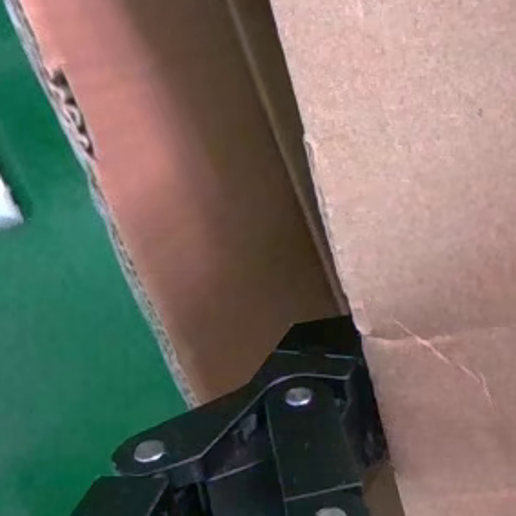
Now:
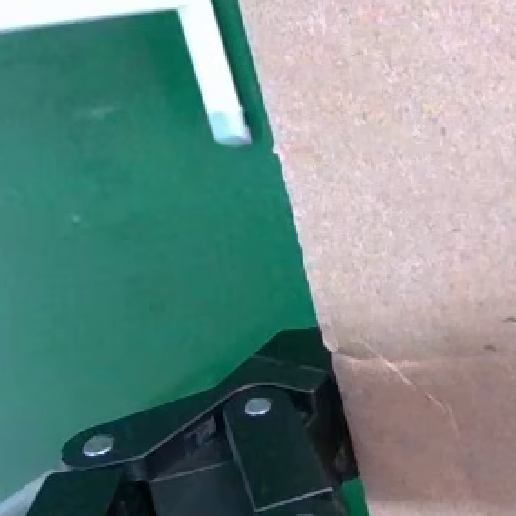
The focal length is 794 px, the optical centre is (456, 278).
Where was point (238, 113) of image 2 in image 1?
[4, 193]
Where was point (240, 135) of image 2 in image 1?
[10, 215]
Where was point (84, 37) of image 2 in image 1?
out of view
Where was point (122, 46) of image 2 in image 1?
out of view
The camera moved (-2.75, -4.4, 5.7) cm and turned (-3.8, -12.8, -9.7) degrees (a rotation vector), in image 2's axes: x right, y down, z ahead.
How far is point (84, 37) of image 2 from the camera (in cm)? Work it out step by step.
Match in image 1: out of view, so can't triangulate
Estimated depth ~ 120.3 cm
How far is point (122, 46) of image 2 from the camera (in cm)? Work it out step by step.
Match in image 1: out of view, so can't triangulate
Estimated depth ~ 117.6 cm
